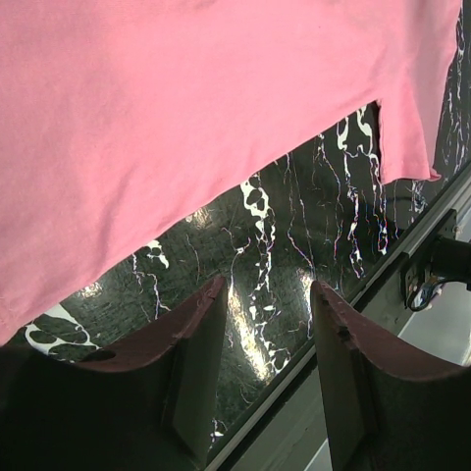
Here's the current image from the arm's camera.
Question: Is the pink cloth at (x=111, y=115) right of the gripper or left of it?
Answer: Left for the pink cloth at (x=111, y=115).

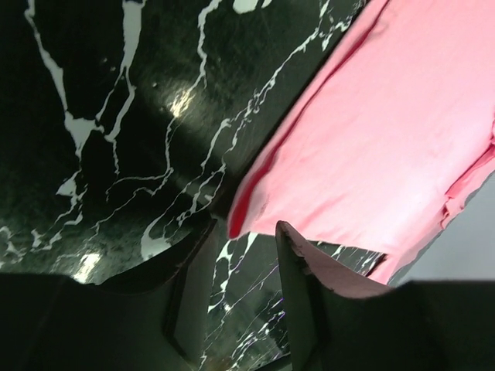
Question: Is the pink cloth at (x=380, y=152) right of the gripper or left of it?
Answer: Right for the pink cloth at (x=380, y=152).

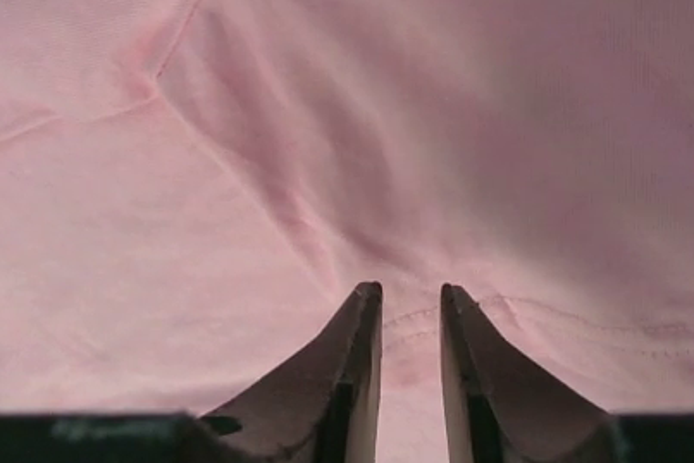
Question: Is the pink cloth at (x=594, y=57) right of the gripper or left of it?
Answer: Right for the pink cloth at (x=594, y=57).

